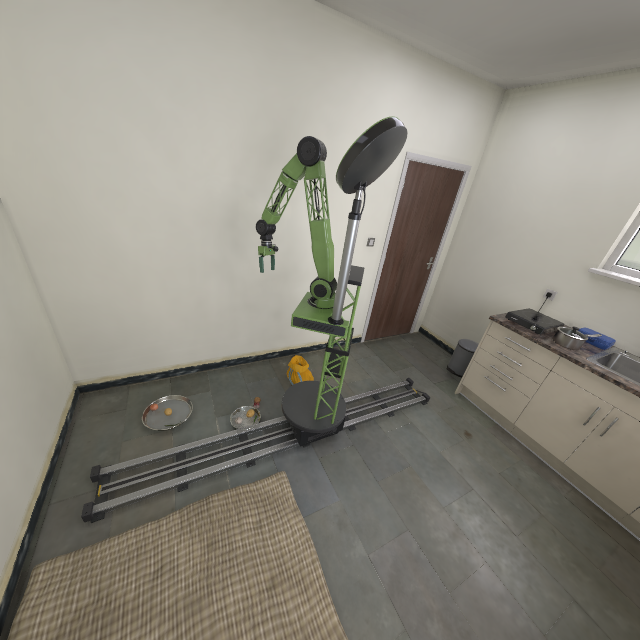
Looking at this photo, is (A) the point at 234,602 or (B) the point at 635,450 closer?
(A) the point at 234,602

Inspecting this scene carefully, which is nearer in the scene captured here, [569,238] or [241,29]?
[241,29]

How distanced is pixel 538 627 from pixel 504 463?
0.956 meters

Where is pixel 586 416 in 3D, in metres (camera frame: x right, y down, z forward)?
(1.828, 0.662, 1.852)

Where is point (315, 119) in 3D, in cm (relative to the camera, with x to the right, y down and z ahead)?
(-3.3, -146.2, 196.9)

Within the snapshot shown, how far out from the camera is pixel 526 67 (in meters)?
2.084

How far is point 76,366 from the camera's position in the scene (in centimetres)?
205.8

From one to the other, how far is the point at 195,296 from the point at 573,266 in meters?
3.159

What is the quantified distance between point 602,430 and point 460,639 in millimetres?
1528

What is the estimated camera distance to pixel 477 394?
8.345 ft

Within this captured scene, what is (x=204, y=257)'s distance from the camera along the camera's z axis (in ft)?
6.852

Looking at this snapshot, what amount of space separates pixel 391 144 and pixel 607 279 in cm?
226.7

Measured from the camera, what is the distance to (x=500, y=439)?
91.15 inches

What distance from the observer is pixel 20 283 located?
1560 millimetres

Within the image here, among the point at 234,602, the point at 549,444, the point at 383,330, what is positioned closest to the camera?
the point at 234,602

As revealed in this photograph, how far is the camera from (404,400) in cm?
257.8

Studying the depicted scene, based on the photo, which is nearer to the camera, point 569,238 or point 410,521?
point 410,521

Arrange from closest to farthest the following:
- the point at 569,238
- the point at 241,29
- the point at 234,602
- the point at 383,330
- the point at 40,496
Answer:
1. the point at 234,602
2. the point at 40,496
3. the point at 241,29
4. the point at 569,238
5. the point at 383,330

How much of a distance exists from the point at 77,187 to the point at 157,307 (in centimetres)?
87.4

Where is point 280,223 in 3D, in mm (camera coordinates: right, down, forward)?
(-325, -795, 2224)

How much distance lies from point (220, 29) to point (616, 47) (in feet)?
7.885

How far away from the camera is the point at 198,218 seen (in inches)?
76.48

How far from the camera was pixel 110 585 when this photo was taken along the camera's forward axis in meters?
1.200
